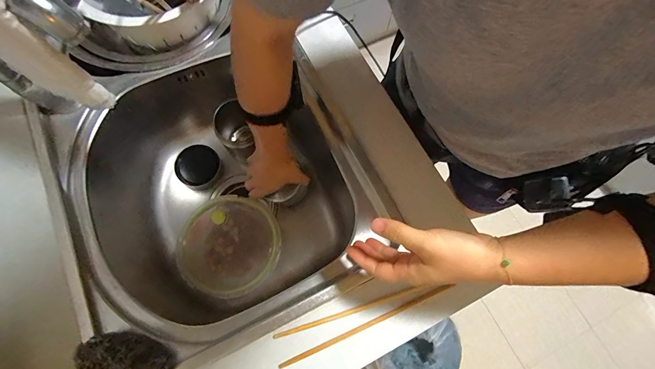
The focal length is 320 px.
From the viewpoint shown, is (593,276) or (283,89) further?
(283,89)

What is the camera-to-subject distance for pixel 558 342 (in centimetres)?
112.3

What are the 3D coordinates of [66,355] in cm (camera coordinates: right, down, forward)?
(-33.0, 21.6, 40.5)

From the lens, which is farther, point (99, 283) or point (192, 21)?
point (192, 21)

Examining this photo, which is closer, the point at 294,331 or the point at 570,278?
the point at 570,278

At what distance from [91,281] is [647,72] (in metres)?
0.58

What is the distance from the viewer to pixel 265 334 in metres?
0.39

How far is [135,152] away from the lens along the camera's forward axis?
60.0cm

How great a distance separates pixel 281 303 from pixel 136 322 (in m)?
0.18

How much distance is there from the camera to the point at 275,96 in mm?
390

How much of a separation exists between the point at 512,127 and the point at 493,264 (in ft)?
0.45

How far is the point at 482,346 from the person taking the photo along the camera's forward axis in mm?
1123

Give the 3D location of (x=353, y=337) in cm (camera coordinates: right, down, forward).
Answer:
(3.1, 18.7, 39.1)

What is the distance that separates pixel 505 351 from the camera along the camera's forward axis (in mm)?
1126

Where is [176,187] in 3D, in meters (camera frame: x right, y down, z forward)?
(-0.304, 0.006, 0.644)

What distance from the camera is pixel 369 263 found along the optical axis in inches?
13.08

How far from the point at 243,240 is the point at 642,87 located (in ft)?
1.87

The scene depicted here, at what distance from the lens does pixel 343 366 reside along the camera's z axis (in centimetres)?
38.3

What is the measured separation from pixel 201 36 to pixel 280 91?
0.868ft

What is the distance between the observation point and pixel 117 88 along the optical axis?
1.649 ft

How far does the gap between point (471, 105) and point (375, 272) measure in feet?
0.66

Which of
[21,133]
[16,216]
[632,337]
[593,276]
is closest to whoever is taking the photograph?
[593,276]

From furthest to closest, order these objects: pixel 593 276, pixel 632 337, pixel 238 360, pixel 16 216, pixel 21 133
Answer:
pixel 632 337
pixel 21 133
pixel 16 216
pixel 238 360
pixel 593 276
